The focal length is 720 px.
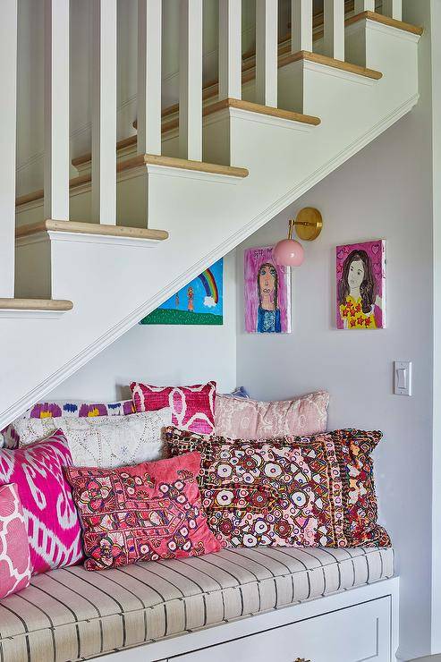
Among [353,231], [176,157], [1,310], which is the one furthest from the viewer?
[353,231]

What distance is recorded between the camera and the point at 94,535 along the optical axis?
226 centimetres

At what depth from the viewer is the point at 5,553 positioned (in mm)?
1984

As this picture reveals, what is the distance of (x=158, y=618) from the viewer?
202cm

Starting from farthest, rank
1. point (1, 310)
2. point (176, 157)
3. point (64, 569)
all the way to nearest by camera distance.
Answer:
point (64, 569) → point (176, 157) → point (1, 310)

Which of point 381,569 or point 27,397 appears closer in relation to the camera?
point 27,397

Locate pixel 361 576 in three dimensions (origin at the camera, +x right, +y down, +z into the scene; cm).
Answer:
(49, 85, 247)

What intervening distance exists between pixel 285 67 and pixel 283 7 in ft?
4.10

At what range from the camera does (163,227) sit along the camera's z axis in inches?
70.1

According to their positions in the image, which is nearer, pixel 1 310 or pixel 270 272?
pixel 1 310

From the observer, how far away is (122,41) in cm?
316

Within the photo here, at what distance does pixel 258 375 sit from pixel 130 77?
145 cm

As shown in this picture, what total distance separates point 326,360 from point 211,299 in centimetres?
67

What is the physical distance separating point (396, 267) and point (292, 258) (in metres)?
0.40

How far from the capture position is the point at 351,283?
276 cm

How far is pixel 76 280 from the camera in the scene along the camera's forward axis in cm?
163

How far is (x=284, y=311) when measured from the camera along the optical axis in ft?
10.1

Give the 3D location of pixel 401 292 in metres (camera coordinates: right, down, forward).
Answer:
(0.65, -0.14, 2.58)

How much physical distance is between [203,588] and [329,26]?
171cm

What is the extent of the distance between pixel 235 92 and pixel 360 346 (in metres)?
1.20

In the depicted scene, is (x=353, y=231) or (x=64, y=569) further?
(x=353, y=231)

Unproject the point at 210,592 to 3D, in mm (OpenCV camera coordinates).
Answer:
(-29, 777, 2129)

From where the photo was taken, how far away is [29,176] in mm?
3076
